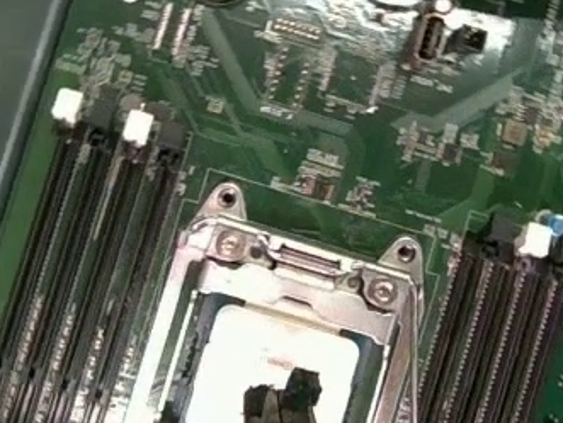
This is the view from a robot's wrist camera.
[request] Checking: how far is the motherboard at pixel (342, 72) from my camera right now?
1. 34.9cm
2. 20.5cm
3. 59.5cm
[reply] 2
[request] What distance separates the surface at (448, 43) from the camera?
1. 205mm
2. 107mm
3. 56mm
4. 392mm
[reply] 1
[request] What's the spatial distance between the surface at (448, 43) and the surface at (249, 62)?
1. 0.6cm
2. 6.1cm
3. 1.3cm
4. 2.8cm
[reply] 2
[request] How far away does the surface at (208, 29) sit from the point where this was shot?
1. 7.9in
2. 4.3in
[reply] 1
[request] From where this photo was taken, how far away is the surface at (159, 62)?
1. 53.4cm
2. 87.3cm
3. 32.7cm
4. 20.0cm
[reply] 4
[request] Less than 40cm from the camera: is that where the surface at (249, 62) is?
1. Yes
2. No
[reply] 1
